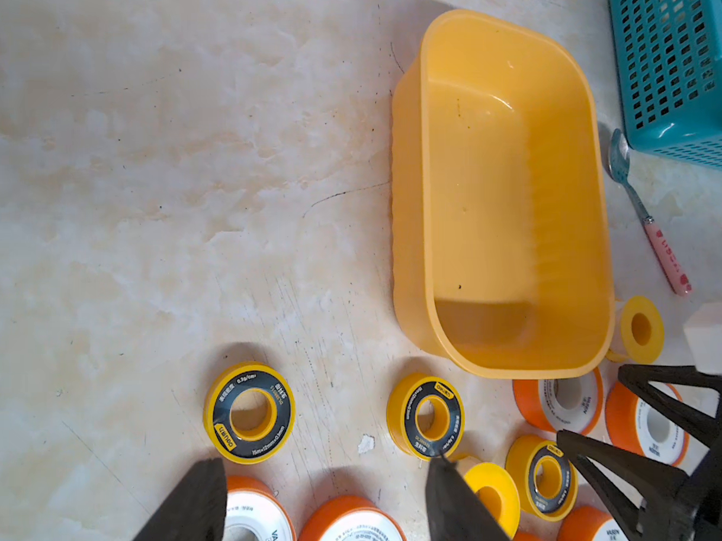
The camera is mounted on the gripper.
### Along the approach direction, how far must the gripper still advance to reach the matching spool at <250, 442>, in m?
Around 0.103m.

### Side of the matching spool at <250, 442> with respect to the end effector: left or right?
Left.

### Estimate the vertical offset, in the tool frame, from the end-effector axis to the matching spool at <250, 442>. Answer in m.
Down 0.107m.

